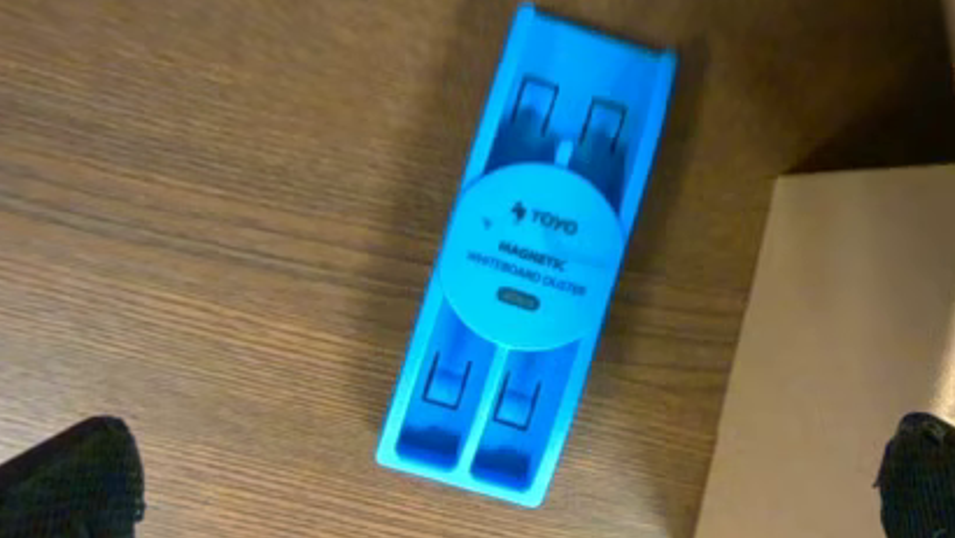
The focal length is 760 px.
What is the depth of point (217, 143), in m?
0.239
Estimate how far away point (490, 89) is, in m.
0.246
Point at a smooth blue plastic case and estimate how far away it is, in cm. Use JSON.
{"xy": [487, 390], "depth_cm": 23.3}
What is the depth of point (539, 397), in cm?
23.6
